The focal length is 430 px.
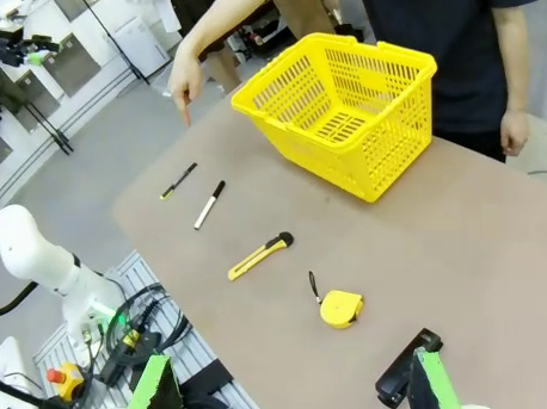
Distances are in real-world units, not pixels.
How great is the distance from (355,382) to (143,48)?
4660mm

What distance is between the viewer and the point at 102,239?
282.3cm

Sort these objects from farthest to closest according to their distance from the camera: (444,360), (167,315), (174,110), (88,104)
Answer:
(88,104)
(174,110)
(167,315)
(444,360)

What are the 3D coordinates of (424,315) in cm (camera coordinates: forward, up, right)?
(60.7, -16.6, 22.7)

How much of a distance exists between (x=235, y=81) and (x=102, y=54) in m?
2.37

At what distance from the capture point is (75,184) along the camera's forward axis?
3.59 meters

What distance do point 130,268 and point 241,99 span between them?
62.8cm

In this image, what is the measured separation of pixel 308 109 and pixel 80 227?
264.9cm

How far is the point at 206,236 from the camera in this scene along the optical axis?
3.052 feet

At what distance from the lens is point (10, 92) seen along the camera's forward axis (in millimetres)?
3791

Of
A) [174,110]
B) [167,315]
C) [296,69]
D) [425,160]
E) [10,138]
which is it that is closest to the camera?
[425,160]

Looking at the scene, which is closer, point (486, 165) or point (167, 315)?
point (486, 165)

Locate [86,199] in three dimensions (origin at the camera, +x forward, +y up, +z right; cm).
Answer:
(330.2, 5.3, -152.4)

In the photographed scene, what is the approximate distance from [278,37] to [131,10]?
2.03 meters

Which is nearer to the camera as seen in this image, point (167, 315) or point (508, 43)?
point (508, 43)

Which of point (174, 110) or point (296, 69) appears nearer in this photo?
point (296, 69)

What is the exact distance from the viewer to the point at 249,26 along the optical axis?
316.5 cm

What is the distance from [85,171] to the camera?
12.001 ft

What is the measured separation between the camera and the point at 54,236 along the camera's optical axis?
319.6cm

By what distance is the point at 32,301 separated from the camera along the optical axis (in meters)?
2.77

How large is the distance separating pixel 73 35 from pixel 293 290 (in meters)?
4.42

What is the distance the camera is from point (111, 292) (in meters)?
1.11

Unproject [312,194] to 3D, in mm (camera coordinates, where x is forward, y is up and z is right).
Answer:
(870, 20, 78)
